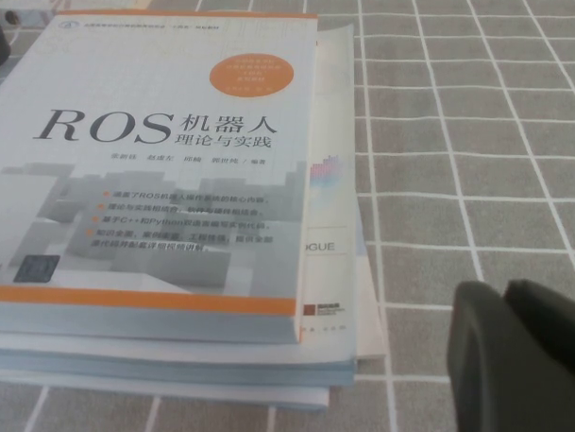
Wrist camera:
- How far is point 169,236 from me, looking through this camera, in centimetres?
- It's roughly 25.2 cm from the lens.
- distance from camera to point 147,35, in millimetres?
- 389 mm from the camera.
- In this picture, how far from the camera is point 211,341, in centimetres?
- I'd say 23.5 cm.
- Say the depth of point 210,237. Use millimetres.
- Maybe 252 mm.
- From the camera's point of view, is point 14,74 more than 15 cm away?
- yes
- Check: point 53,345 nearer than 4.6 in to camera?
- no
